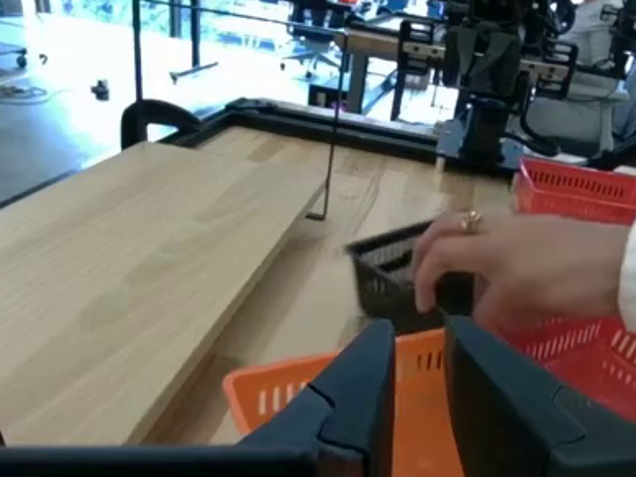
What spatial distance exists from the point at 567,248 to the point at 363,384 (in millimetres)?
223

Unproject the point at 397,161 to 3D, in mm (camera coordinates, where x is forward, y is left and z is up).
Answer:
(767, -117, 112)

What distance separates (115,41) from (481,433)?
520.9cm

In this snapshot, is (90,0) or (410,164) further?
(90,0)

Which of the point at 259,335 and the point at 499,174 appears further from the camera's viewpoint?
the point at 499,174

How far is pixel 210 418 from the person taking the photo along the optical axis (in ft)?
1.054

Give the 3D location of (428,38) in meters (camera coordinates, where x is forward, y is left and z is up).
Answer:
(0.573, -0.122, 0.218)

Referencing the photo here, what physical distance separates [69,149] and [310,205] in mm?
3265

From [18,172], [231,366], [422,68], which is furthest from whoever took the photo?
[18,172]

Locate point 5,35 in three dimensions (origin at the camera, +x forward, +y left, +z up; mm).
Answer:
(4908, 2710, 1775)

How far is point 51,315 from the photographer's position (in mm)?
329

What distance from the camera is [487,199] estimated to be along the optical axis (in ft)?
2.216

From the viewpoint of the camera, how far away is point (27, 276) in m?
0.358

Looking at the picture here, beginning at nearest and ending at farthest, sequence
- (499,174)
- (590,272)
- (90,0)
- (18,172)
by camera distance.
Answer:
(590,272) → (499,174) → (18,172) → (90,0)

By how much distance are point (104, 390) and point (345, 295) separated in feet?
0.716

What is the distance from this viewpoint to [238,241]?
0.432 meters

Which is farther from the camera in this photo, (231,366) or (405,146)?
(405,146)

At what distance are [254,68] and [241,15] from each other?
1.467ft

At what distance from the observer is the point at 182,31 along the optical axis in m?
4.034

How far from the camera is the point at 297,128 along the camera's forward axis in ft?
2.618

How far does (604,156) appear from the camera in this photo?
0.726m

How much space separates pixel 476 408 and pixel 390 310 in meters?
0.310

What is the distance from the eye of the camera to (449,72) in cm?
55.3
